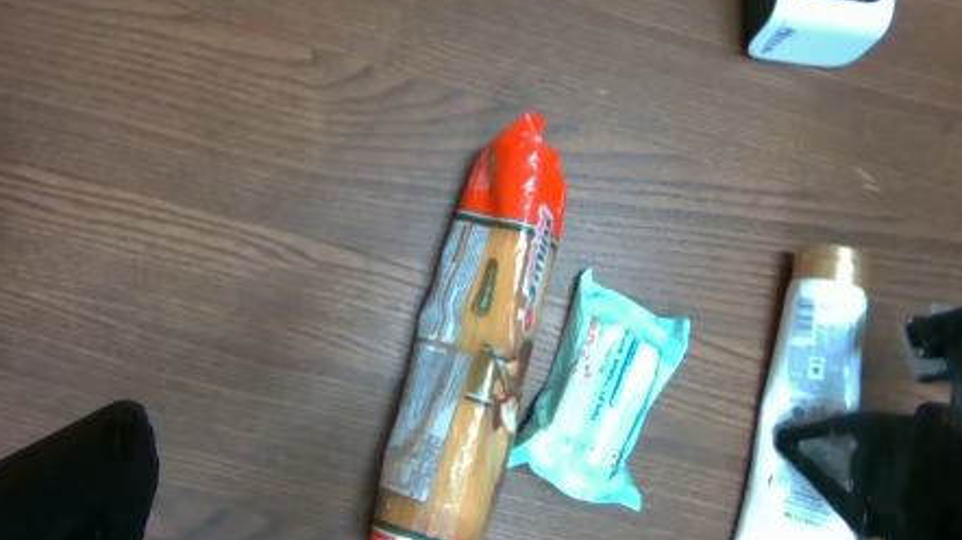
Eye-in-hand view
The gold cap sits 18.9 inches from the camera.
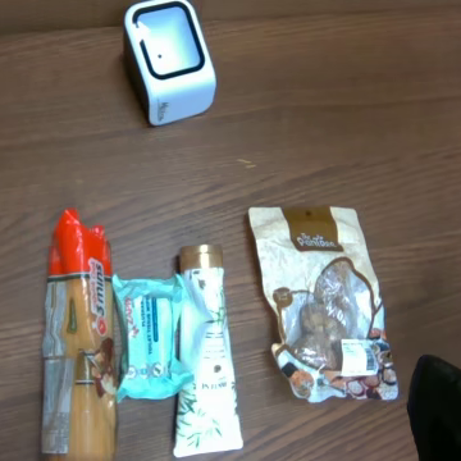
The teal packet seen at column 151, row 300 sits 17.2 inches from the camera.
